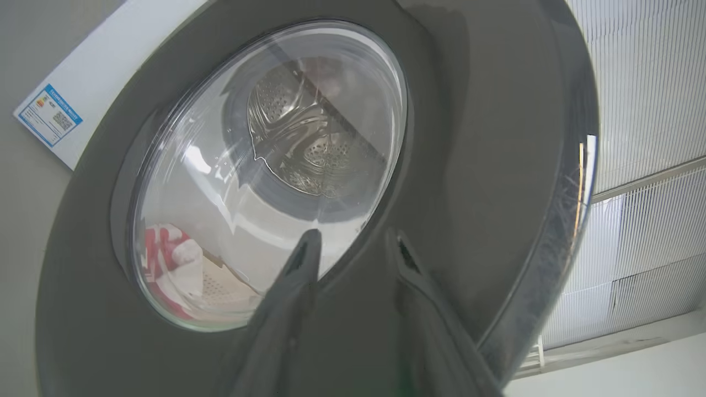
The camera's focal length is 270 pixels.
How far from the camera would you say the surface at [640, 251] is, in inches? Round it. 63 inches
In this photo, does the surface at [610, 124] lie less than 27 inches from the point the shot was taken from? no
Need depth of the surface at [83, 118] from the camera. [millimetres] 435 millimetres
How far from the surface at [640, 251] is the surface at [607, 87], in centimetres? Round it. 118 centimetres
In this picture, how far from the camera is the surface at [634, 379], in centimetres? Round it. 169 centimetres
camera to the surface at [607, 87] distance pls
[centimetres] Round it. 113 centimetres
